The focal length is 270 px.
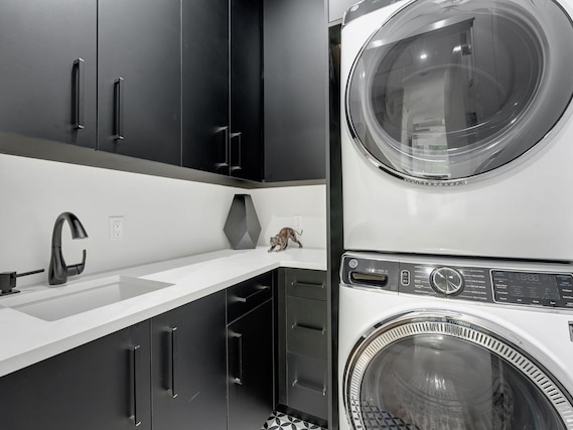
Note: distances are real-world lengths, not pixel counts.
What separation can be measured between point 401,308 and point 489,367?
0.24 m

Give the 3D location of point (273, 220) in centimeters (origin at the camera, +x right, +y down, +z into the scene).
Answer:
(-10, 4, 216)

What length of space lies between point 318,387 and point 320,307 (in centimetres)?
44

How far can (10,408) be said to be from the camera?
1.84 feet

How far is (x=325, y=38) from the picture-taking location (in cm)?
104

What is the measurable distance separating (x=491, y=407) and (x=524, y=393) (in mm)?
93

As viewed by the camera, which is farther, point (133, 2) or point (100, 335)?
point (133, 2)

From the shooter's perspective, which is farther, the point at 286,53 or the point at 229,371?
the point at 286,53

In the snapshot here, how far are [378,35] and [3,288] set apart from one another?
1471 millimetres

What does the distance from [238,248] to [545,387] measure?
5.32ft

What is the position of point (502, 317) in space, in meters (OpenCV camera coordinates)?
(0.53, 0.25, 0.66)

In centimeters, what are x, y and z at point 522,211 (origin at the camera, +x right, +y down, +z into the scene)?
(60, -1, 69)

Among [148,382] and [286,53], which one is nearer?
[148,382]

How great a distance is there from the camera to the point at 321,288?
140 centimetres

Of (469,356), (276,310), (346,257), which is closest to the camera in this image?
(469,356)

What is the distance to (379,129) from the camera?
85 cm

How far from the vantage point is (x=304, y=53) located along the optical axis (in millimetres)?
1679

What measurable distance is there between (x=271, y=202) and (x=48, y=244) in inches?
53.9

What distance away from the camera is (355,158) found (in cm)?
90

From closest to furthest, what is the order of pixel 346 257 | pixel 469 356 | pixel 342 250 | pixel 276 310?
pixel 469 356, pixel 346 257, pixel 342 250, pixel 276 310

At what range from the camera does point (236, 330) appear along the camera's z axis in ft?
3.96

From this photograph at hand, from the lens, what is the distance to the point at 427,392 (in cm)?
77

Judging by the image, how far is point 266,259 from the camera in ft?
5.24
